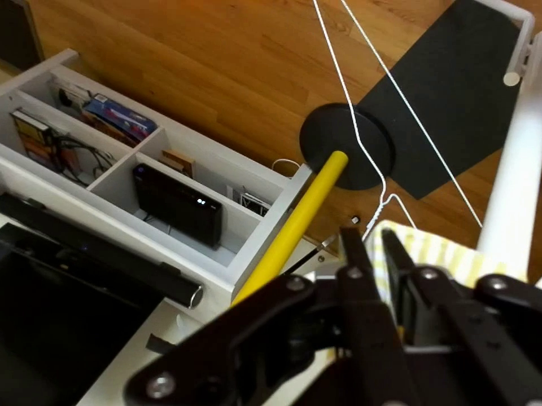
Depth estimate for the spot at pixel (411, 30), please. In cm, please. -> roughly 110.2cm
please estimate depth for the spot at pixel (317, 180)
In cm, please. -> roughly 134.4cm
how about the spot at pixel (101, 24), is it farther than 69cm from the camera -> yes
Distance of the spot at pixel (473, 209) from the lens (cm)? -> roughly 136.2cm
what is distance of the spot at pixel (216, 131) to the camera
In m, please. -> roughly 1.692m
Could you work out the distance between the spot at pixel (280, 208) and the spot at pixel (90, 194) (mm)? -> roughly 627mm
